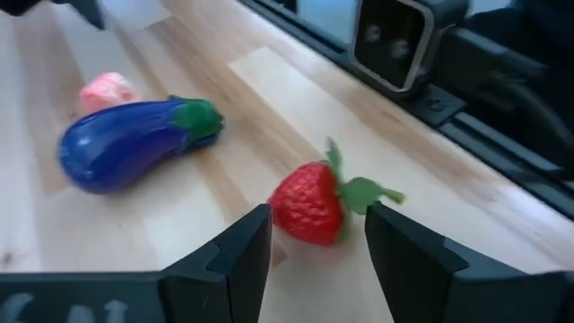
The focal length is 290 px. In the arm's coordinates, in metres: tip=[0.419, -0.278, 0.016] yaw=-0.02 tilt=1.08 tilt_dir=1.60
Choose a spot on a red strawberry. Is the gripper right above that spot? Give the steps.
Red strawberry: at (306, 202)
Where the gripper would land: (316, 214)
Offset right in the picture ≈ -0.003 m
Offset up in the picture ≈ 0.002 m
Picture right, in the arm's axes = (cos(yaw), sin(yaw)) = (cos(-0.02), sin(-0.02)) = (1.000, -0.020)
Picture up, in the arm's axes = (-sin(yaw), cos(yaw)) = (0.020, 1.000)
Move = offset right · picture right + offset up · picture up = -0.003 · (1.000, -0.020) + 0.002 · (0.020, 1.000) = (-0.003, 0.002) m
New position = tip + move = (0.419, -0.278) + (-0.003, 0.002) = (0.416, -0.276) m
Length of the move = √((-0.003)² + 0.002²) = 0.004 m
Lined up (within 0.02 m)? 0.004 < 0.02, so yes
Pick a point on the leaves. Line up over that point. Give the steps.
Leaves: at (360, 190)
Where the gripper would land: (316, 214)
Offset right in the picture ≈ 0.018 m
Offset up in the picture ≈ 0.009 m
Picture right, in the arm's axes = (cos(yaw), sin(yaw)) = (cos(-0.02), sin(-0.02)) = (1.000, -0.020)
Picture up, in the arm's axes = (-sin(yaw), cos(yaw)) = (0.020, 1.000)
Move = offset right · picture right + offset up · picture up = 0.018 · (1.000, -0.020) + 0.009 · (0.020, 1.000) = (0.018, 0.009) m
New position = tip + move = (0.419, -0.278) + (0.018, 0.009) = (0.437, -0.269) m
Length of the move = √(0.018² + 0.009²) = 0.02012 m
Lined up to begin with (within 0.02 m)? 0.02012 ≥ 0.02, so no
